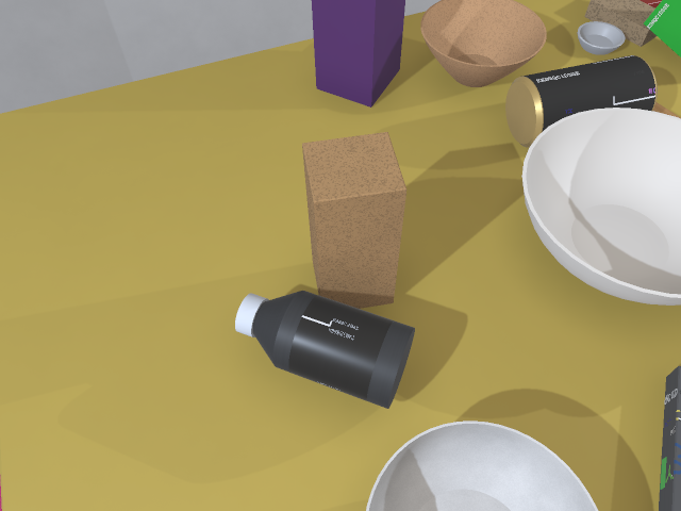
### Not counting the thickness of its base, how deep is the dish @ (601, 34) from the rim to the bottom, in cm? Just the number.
1.1

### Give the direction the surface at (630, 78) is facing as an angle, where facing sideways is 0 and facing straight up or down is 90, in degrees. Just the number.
66

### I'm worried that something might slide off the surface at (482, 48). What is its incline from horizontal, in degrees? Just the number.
50

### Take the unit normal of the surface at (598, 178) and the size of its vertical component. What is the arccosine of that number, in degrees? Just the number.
40

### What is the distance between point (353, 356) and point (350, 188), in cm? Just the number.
10.9

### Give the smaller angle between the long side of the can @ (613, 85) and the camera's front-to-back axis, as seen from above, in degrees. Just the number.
76

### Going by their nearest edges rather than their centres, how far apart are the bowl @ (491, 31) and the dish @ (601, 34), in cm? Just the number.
7.6

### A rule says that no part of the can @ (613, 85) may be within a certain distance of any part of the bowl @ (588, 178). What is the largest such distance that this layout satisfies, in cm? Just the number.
2.0

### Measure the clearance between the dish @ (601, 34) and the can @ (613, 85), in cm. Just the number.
6.7

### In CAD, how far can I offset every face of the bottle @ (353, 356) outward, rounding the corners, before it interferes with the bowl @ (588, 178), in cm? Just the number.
11.8

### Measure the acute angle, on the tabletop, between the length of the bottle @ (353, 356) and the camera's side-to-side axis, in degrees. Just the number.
22

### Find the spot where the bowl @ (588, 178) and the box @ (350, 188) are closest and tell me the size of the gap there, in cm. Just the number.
10.7

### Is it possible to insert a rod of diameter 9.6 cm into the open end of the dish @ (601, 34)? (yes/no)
No

